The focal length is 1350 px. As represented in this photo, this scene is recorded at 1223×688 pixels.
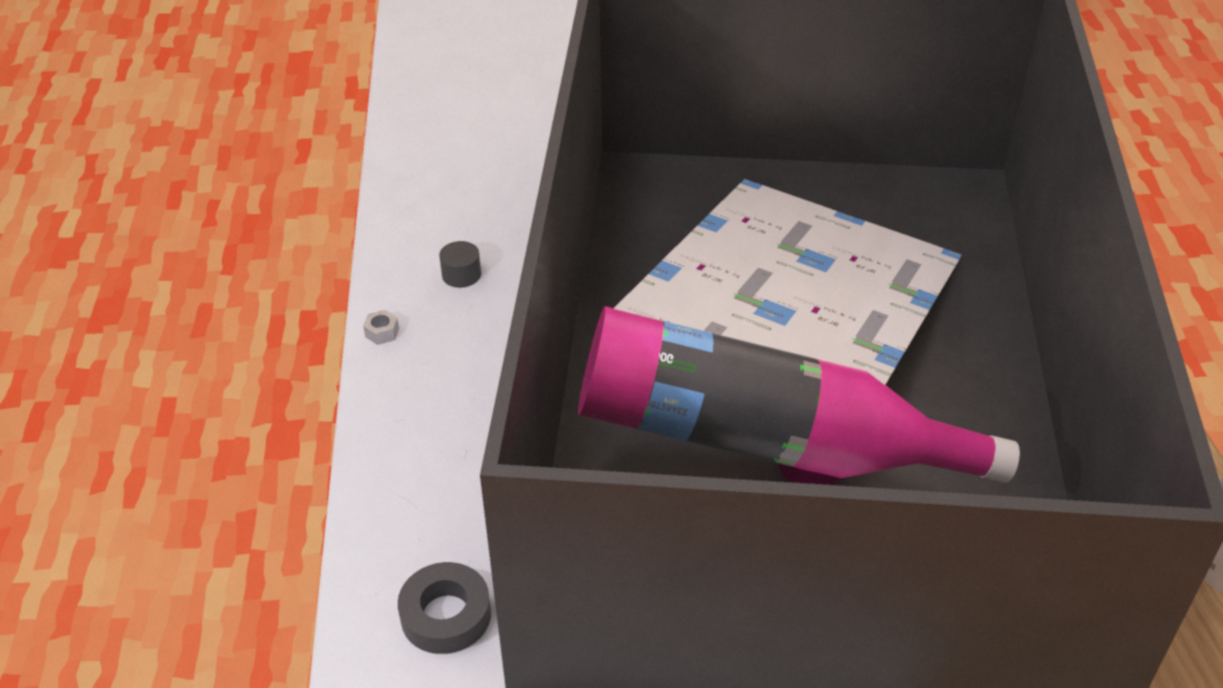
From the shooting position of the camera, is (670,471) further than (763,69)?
No

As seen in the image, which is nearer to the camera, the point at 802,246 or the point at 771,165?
the point at 802,246

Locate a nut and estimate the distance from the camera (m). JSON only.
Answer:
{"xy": [381, 321], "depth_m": 1.137}

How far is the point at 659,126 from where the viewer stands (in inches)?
50.44

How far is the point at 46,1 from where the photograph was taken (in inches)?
119.10

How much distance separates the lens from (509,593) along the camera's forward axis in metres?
0.813

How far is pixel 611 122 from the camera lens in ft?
4.210

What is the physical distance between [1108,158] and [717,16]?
0.393 m

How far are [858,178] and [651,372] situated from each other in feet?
1.566

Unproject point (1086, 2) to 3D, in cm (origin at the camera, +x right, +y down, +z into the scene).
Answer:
(105.1, -75.5, 298.1)

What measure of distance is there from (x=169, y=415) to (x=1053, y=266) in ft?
4.895

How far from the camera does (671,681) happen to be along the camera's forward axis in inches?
34.08

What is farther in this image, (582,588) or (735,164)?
(735,164)

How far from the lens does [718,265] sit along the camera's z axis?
1118mm

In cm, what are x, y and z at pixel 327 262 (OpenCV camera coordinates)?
(-50.2, -14.4, 238.0)

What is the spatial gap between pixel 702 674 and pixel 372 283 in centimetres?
49.6

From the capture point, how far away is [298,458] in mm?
2056

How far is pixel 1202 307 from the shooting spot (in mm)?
2277
